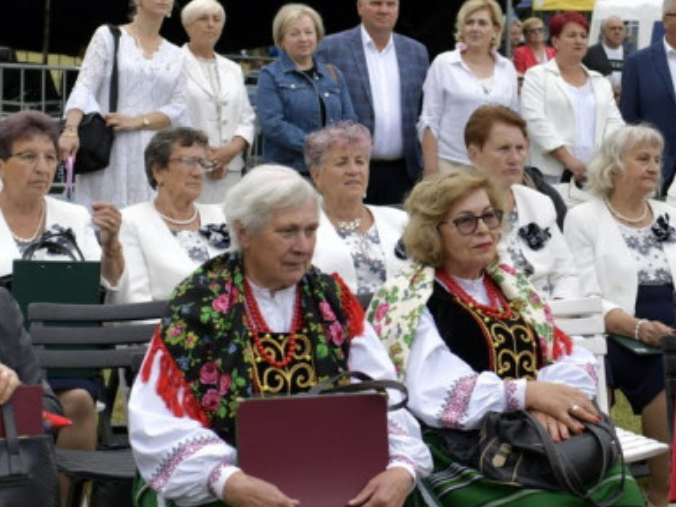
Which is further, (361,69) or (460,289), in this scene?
(361,69)

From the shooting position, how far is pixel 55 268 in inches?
204

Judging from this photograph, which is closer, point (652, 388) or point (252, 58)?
point (652, 388)

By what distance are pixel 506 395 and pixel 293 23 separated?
3.30 m

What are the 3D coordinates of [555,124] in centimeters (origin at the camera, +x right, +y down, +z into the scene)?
(103, -62, 751)

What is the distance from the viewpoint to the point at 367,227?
19.1 ft

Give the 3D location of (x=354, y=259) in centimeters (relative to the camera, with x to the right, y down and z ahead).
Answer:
(6, 2, 570)

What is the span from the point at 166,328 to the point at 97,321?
1.03 m

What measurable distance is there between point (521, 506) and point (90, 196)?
12.3 ft

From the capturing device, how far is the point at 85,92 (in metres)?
7.33

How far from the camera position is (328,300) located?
4248mm

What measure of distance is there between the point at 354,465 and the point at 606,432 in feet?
2.25

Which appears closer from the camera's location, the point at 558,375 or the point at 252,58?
the point at 558,375

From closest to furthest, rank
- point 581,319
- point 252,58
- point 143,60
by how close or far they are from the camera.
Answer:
point 581,319 → point 143,60 → point 252,58

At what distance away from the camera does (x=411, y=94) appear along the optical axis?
763 centimetres

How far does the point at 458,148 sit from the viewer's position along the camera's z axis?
733 cm

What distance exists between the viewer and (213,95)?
7551 mm

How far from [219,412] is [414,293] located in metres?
0.70

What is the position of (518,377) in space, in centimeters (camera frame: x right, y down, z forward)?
(50, 34, 438)

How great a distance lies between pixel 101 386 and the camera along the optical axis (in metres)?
5.38

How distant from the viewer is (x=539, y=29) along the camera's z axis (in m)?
15.2

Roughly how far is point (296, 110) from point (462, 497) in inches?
125

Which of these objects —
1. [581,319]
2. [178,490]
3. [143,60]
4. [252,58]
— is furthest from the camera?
[252,58]
